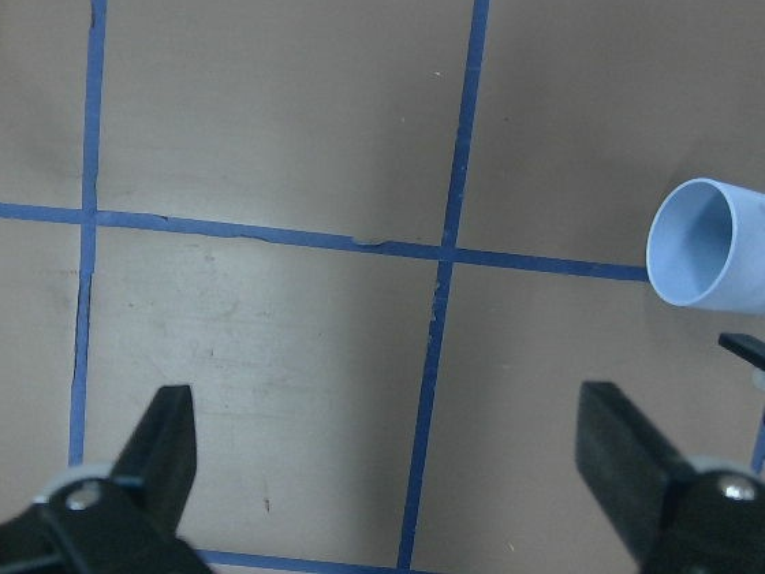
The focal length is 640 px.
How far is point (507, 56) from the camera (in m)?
0.406
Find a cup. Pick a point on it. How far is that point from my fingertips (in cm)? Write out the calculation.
Where the fingertips would meet: pixel (385, 399), depth ≈ 15.9 cm
Cup: pixel (705, 245), depth ≈ 41.1 cm
Ahead = object depth - fingertip depth = 41.1 - 15.9 = 25.2 cm
Right of the fingertips ≈ 22.4 cm
Down from the fingertips ≈ -3.8 cm
Distance = √(ahead² + right² + down²) = √(25.2² + 22.4² + (-3.8)²) = 33.9 cm
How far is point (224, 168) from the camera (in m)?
0.417
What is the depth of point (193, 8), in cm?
40.1
